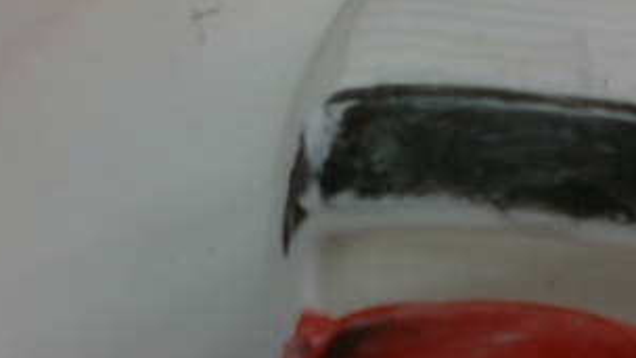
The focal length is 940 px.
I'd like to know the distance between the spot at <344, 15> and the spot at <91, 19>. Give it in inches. 1.5
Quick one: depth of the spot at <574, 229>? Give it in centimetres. 8.8
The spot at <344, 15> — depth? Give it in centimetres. 11.1
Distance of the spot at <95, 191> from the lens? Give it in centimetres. 13.3
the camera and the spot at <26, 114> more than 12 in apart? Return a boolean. false
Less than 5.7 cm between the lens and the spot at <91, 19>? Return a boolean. false
